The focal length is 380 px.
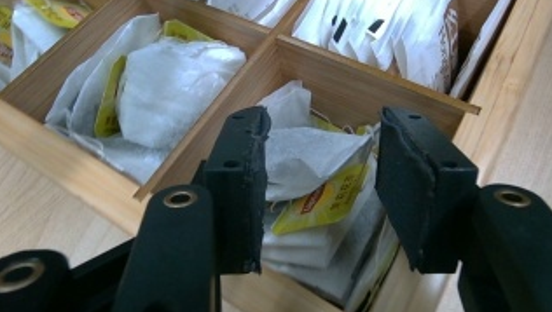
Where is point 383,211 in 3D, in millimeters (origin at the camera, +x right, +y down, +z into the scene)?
(36, 19, 125)

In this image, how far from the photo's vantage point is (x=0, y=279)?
54 millimetres

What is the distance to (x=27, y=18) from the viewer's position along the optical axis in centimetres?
17.1

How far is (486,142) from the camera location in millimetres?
102

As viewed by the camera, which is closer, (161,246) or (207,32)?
(161,246)

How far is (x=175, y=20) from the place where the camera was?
0.15 m

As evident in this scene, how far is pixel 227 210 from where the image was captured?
72mm

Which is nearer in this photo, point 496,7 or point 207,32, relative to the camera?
point 496,7

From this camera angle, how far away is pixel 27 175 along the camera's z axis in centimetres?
20.7

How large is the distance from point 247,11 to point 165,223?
12.2 cm

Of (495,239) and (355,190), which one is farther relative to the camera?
(355,190)

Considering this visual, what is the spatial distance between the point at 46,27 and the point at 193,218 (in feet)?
0.51

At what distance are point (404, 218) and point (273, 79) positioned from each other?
7.7 centimetres

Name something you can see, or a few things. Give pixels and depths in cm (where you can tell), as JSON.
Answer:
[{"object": "wooden divider", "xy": [215, 91]}, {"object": "white tea bag", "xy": [311, 159], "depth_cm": 11.7}]

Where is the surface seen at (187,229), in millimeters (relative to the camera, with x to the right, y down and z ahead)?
(-14, 12, 61)

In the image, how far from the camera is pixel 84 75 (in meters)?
0.14

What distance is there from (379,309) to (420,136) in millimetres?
40

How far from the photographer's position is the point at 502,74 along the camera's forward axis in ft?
0.37
